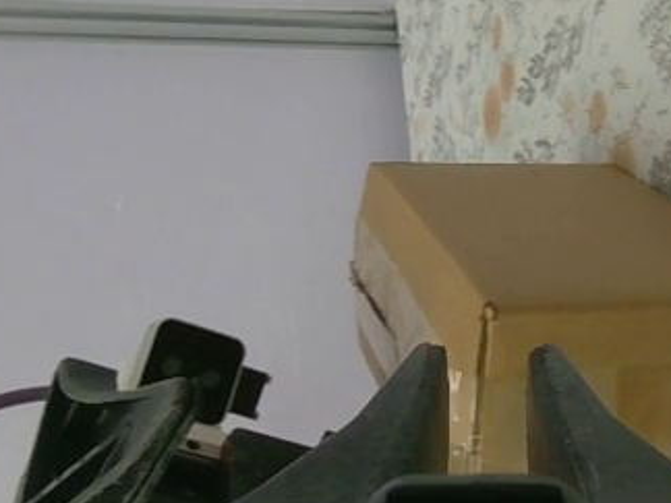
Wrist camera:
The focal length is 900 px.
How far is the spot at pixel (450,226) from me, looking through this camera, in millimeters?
310
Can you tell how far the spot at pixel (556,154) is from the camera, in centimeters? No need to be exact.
49
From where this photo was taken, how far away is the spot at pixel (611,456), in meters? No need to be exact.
0.09
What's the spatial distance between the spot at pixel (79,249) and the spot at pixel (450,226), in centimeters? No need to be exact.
66
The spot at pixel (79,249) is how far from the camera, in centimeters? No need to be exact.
91
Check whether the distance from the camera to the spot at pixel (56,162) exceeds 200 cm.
No
